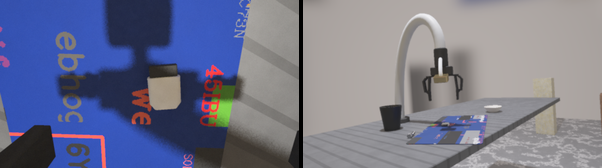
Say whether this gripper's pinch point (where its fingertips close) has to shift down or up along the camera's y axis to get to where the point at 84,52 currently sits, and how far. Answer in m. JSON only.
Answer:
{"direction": "up", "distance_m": 0.056}

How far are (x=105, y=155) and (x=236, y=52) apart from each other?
17.2 centimetres

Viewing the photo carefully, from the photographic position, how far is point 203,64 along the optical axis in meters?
0.181

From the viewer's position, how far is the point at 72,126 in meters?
0.204

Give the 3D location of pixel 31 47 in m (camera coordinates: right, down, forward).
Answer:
(-0.108, -0.033, 0.178)

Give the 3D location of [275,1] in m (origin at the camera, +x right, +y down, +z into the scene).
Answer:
(0.108, -0.071, 0.165)

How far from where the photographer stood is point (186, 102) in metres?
0.193

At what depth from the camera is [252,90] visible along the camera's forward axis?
191 mm

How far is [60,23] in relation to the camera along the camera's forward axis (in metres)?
0.171

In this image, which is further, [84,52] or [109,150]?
[109,150]

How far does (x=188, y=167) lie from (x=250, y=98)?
0.335 ft

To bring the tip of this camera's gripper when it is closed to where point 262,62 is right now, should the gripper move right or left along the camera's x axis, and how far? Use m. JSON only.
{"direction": "right", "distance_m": 0.097}

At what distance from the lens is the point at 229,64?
0.181 m

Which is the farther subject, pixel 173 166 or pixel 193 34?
pixel 173 166

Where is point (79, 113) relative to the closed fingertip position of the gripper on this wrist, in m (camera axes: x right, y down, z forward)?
(-0.082, 0.004, 0.113)

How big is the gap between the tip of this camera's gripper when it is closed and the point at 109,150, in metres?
0.146

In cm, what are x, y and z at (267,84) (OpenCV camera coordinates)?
(11.5, 0.0, 18.9)

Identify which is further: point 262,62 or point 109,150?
point 109,150

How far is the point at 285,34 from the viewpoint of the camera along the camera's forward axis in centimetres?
17.4

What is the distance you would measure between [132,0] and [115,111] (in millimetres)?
106

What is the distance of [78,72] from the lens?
7.28 inches

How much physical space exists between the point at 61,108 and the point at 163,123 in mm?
106

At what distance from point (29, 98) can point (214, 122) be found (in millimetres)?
190

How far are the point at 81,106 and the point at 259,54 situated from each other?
0.589ft

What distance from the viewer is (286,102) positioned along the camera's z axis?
194 millimetres
